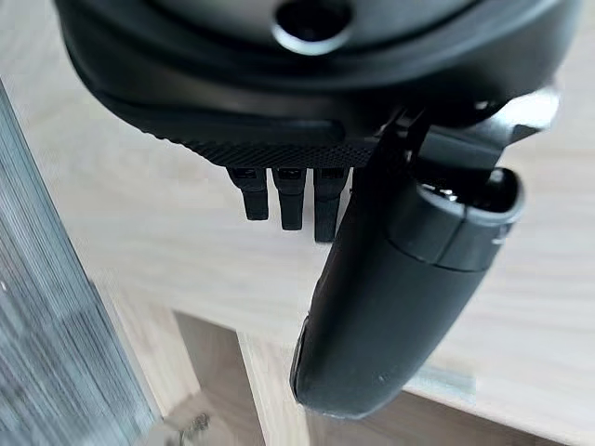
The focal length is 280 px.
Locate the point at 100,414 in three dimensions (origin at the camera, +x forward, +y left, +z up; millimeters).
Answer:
(639, 479, -412)

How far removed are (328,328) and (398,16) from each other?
0.06 meters

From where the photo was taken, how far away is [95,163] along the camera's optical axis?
34.5cm

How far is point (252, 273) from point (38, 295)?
539 millimetres

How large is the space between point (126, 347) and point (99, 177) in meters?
0.45

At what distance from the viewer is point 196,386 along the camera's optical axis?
2.433 ft

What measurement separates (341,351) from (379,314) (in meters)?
0.01

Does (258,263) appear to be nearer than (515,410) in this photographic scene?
No

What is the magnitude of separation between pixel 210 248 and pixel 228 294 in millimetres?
54

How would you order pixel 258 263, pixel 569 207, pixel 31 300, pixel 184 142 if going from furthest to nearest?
1. pixel 31 300
2. pixel 258 263
3. pixel 569 207
4. pixel 184 142

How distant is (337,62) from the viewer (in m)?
0.04

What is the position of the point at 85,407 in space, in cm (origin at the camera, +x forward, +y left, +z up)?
(61.4, 49.5, -38.0)

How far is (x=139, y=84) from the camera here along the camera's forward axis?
0.156 ft

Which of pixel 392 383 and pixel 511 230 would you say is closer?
pixel 392 383

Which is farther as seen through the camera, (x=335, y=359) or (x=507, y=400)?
(x=507, y=400)

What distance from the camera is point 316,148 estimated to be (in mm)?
80

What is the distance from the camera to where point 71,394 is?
0.59 m

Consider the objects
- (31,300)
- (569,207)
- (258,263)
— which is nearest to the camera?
(569,207)

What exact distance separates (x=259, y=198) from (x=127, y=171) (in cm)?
24.3

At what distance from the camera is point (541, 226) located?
14.3cm

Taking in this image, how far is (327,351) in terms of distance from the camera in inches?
2.59

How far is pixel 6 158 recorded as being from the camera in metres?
0.48

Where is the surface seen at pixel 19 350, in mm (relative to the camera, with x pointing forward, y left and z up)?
(519, 546, -218)
